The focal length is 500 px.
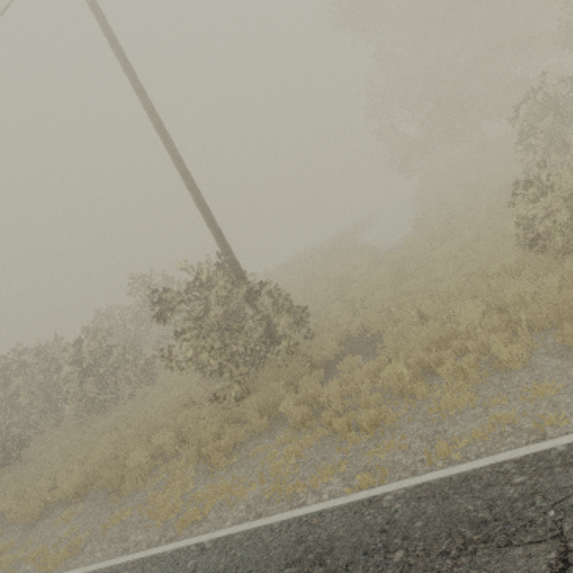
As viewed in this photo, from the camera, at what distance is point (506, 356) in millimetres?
7802

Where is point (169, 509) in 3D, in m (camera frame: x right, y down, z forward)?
(-2.05, 4.01, 9.17)

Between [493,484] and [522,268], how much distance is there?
6.99 m

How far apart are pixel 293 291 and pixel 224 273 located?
31.4ft

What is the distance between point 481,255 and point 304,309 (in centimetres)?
482

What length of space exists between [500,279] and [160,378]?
12.1 m

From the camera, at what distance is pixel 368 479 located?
22.2 ft

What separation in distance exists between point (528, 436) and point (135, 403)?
1310 centimetres

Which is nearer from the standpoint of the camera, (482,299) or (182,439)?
(482,299)

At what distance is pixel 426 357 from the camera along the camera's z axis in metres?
8.72

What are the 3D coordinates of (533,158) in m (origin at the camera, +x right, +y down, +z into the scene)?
(8.77, -4.51, 17.03)

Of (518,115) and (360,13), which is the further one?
(360,13)

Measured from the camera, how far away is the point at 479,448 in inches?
249

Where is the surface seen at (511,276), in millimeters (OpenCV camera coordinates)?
(5204, -230, 11093)

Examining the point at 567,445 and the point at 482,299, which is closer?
the point at 567,445

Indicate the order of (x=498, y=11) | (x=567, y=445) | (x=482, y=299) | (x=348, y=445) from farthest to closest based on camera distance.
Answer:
(x=498, y=11), (x=482, y=299), (x=348, y=445), (x=567, y=445)

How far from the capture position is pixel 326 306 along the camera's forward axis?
664 inches

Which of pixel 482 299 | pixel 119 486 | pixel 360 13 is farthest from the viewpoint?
pixel 360 13

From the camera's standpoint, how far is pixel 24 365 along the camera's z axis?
64.7ft

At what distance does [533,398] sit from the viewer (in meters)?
6.73

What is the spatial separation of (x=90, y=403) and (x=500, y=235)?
1436cm

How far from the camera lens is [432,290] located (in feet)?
41.1
